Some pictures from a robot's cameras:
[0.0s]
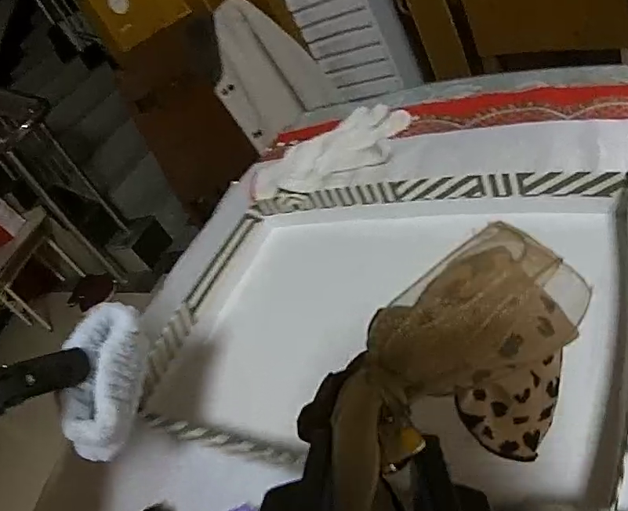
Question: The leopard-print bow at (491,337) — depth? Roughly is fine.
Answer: around 111 millimeters

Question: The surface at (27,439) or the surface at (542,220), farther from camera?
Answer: the surface at (27,439)

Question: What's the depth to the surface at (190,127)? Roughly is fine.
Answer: around 1135 millimeters

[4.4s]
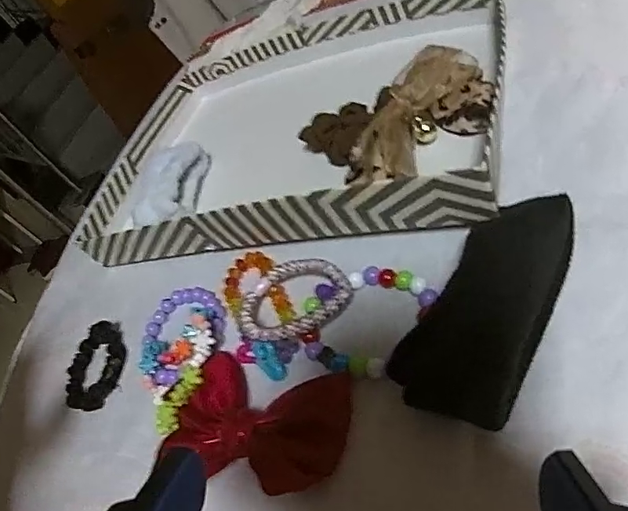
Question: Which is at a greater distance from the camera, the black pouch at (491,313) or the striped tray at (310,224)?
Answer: the striped tray

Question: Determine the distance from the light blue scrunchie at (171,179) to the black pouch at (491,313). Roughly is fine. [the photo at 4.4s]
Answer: around 257 millimeters

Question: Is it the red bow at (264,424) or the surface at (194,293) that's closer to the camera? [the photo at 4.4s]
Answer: the red bow at (264,424)

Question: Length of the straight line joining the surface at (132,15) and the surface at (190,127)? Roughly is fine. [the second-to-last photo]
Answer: around 365 millimeters

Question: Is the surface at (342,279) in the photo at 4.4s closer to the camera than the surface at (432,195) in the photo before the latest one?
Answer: yes

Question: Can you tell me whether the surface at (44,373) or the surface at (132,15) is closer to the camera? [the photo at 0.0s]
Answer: the surface at (44,373)

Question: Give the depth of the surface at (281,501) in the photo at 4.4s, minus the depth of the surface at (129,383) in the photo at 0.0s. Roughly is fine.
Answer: -37 millimeters

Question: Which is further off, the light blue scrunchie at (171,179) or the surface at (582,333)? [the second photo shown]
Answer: the light blue scrunchie at (171,179)

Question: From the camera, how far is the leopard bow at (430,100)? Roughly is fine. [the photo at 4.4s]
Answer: around 262 millimeters

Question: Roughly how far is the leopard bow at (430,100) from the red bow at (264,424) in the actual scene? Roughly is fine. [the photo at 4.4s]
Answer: around 196 millimeters

